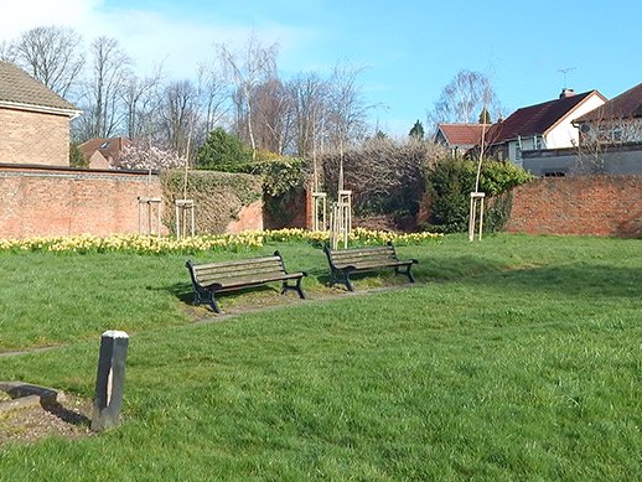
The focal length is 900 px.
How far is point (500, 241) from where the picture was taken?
25.9 meters

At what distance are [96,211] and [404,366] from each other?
2282cm

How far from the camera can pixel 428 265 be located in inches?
758

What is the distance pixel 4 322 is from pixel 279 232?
17263 millimetres

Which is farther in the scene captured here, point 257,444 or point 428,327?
point 428,327

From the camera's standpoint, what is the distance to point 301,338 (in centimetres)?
1037

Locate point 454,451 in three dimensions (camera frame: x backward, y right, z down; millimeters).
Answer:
(-5882, 850, 1331)

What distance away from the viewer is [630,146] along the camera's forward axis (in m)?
33.3

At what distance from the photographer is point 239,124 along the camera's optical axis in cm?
5839

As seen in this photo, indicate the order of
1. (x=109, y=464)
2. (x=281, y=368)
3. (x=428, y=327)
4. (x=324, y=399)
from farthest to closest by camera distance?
1. (x=428, y=327)
2. (x=281, y=368)
3. (x=324, y=399)
4. (x=109, y=464)

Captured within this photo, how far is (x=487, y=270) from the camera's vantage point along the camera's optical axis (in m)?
18.6

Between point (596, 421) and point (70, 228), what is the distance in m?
24.4

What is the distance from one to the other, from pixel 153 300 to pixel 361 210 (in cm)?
2067

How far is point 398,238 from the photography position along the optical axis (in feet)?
85.6

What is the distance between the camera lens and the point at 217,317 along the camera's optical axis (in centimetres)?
1287

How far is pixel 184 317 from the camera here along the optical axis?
504 inches

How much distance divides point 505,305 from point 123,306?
5.36 meters

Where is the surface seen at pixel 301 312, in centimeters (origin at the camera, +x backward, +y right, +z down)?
(-1265, -27, 98)

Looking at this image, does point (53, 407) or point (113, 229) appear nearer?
point (53, 407)

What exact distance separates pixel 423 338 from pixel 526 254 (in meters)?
11.7

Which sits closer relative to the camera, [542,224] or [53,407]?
[53,407]

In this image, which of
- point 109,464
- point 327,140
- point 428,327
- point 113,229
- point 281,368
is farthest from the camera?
point 327,140

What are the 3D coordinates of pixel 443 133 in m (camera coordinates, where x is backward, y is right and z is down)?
(-73.30, 10.03, -8.91)
